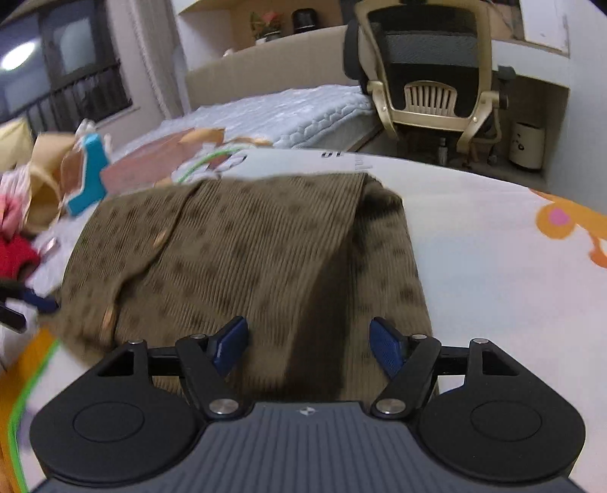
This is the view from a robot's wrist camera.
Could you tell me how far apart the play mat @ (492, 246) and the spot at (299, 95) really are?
Somewhere around 114.3 cm.
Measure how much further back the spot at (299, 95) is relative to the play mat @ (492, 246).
88.8 cm more distance.
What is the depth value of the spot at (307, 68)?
It's 122.0 cm away.
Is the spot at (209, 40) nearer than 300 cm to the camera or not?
yes
